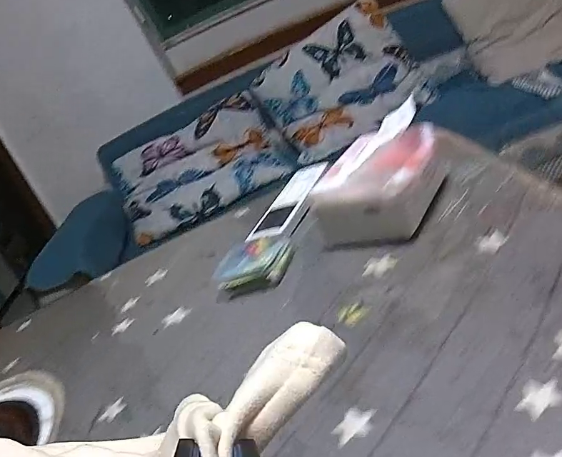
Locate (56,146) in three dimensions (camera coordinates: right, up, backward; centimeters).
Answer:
(-96.8, 39.1, -217.4)

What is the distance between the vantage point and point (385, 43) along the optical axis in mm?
1957

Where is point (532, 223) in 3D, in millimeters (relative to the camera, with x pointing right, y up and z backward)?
(188, 10, -368)

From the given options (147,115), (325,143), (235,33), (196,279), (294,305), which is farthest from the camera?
(235,33)

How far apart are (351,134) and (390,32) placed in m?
0.474

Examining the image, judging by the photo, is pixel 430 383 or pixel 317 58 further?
pixel 317 58

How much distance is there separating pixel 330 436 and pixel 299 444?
0.018 meters

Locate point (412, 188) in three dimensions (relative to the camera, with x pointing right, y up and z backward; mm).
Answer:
(106, 35, -421)

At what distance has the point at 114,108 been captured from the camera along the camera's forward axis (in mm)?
2163

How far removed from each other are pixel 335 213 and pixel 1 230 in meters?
3.772

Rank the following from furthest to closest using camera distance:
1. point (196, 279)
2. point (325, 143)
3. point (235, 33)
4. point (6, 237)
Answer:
point (6, 237)
point (235, 33)
point (325, 143)
point (196, 279)

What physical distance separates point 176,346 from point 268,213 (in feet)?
0.658

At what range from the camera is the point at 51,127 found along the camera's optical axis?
7.040 feet

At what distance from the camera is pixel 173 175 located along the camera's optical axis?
195.7 cm

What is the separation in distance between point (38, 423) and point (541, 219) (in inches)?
17.96

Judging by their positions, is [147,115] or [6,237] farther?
[6,237]

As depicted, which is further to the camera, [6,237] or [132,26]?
[6,237]

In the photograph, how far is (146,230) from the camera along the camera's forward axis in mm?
1847

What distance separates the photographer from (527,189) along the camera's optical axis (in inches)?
16.29

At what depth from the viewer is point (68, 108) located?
213.0 centimetres

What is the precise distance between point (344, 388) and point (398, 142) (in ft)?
0.755

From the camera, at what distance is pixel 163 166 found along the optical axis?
1.989 metres

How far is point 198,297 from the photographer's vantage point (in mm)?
497
